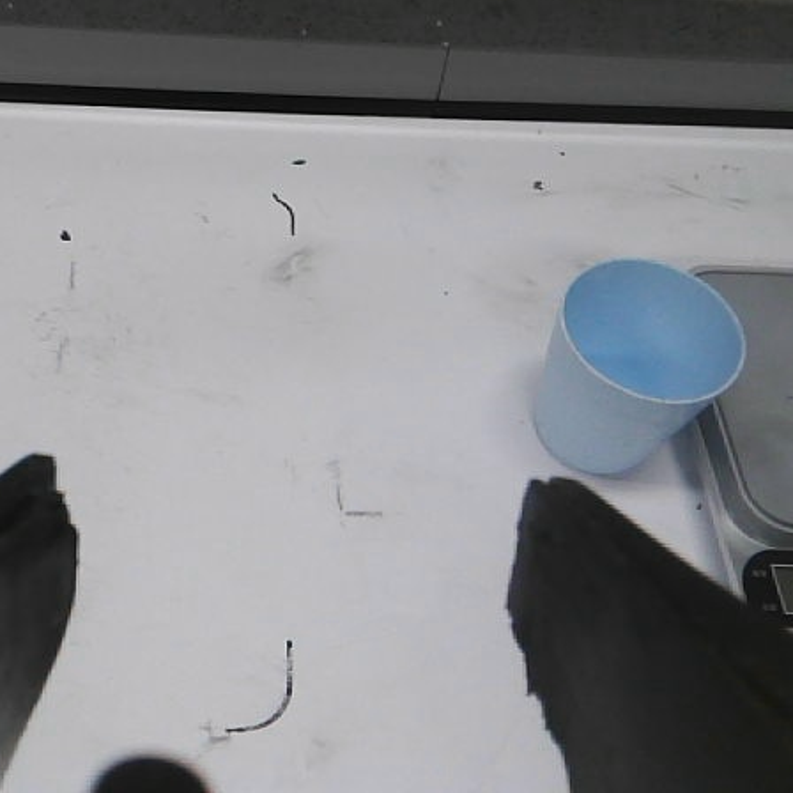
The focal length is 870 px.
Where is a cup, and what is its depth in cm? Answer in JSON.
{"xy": [648, 342], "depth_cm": 41.4}
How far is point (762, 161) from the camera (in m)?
0.555
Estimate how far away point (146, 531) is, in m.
0.383
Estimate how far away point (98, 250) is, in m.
0.479
